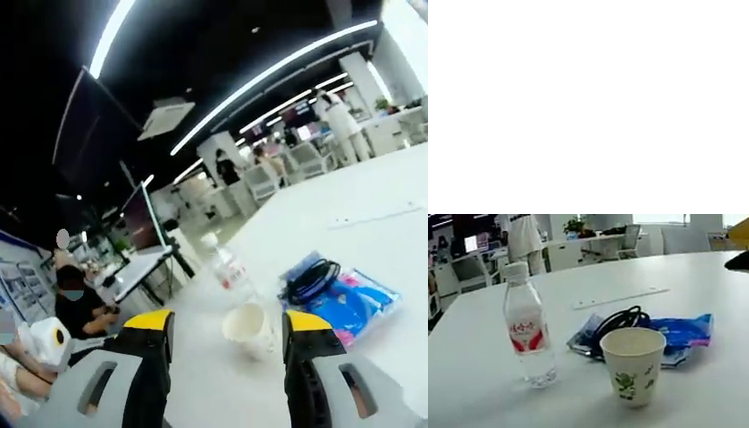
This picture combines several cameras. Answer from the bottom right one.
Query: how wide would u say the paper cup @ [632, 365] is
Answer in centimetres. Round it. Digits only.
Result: 6
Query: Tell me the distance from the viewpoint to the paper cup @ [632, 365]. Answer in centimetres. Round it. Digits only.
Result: 25
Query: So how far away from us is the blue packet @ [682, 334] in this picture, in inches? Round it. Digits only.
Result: 15
